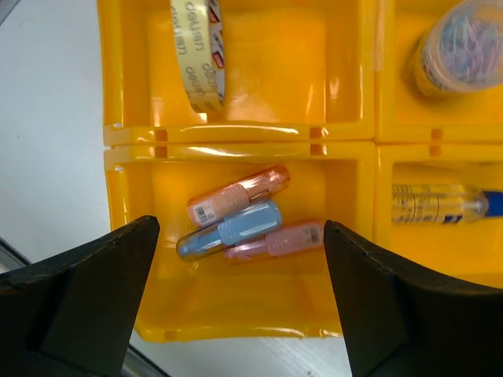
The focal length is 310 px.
For the fingertips, which is closer: the yellow-orange tray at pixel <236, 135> or the round jar? -> the yellow-orange tray
From this vantage point, how far off is the blue cap? -> 23.1cm
Right or left: which way to slide the gripper toward the blue cap? -> right
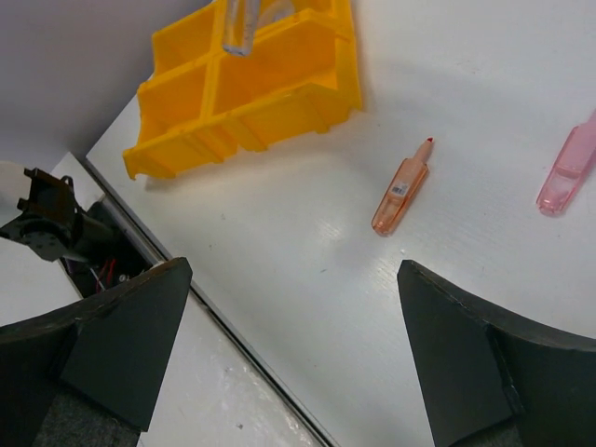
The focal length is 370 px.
From this vantage point, how far off is the orange pen at pixel <400, 195>? -> 35.9cm
Right or left: which way to slide the gripper toward the orange pen at pixel <400, 195>? -> right
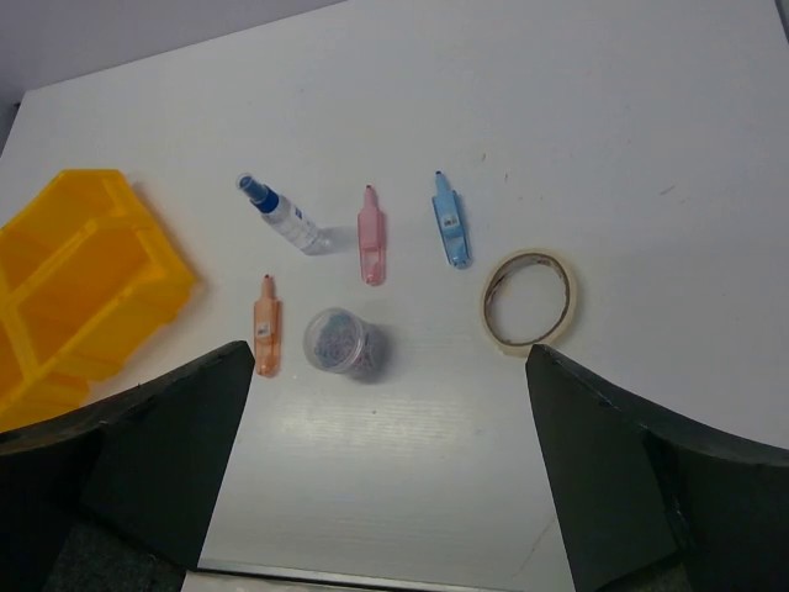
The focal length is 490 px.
From this vantage point, how far off is the jar at pixel <340, 342>? -> 44.2cm
Right or left: which way to slide the gripper toward the jar at pixel <340, 342>? -> left
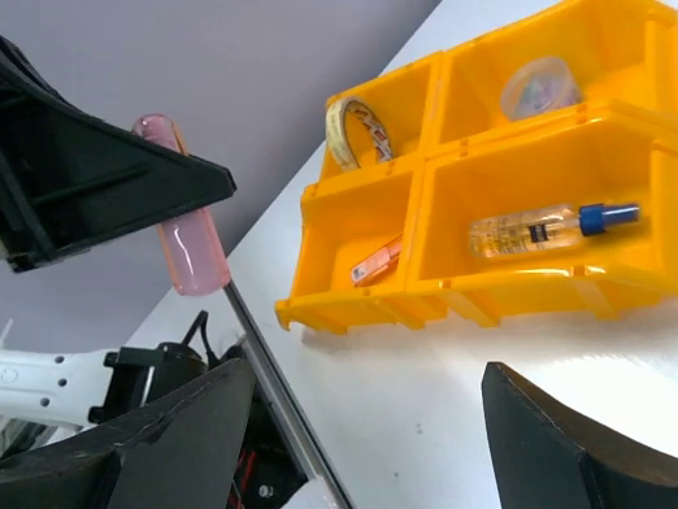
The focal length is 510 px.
From this vantage point, how far off is the tray at pixel <542, 296>? -> 34.5cm
Right or left: which way to slide the gripper toward the tray at pixel <542, 296>? -> right
